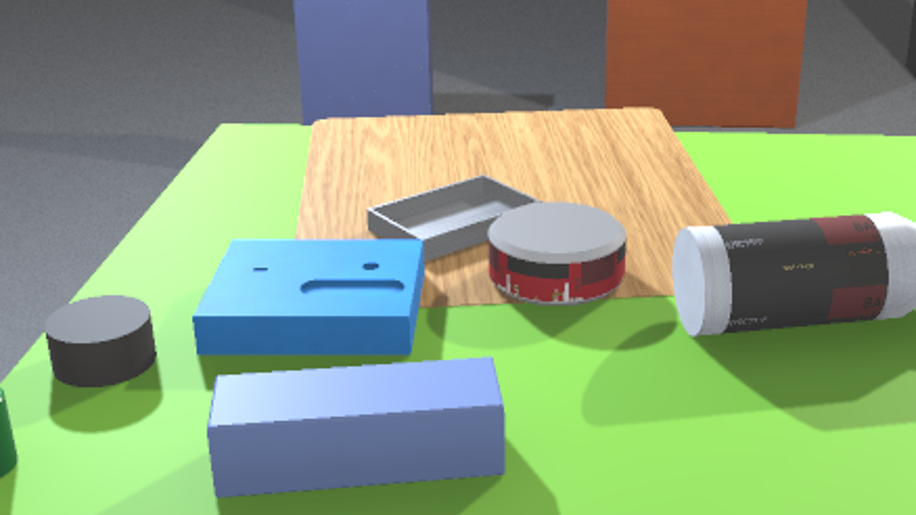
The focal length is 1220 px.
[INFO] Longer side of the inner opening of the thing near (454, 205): 95 mm
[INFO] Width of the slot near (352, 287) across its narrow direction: 20 mm
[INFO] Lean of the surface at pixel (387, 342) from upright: 0°
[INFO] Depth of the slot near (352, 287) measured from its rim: 4 mm
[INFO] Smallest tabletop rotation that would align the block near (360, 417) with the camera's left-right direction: 5°
